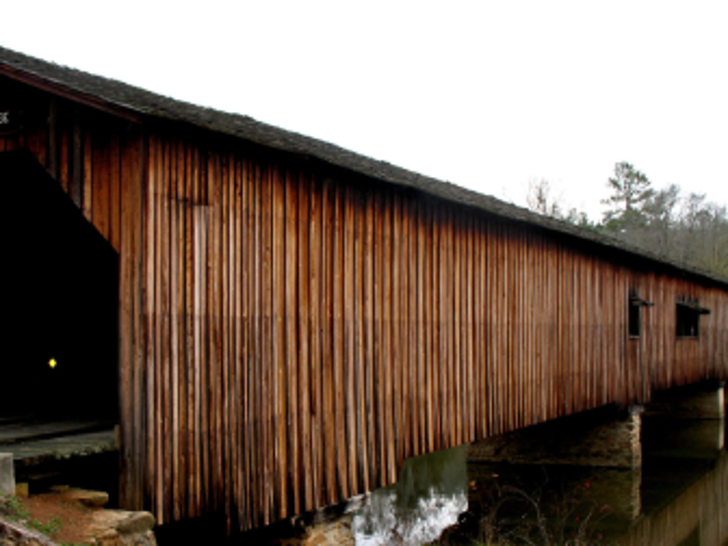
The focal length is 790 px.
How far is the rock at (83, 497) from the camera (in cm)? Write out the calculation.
Edge pixels: (63, 495), (108, 501)
Actual size ≈ 30.6 cm
Apparent size = √((108 − 63)² + (501 − 495)²) = 45 px
Depth = focal length × actual size ÷ apparent size = 790 × 30.6 ÷ 45 = 537.2 cm
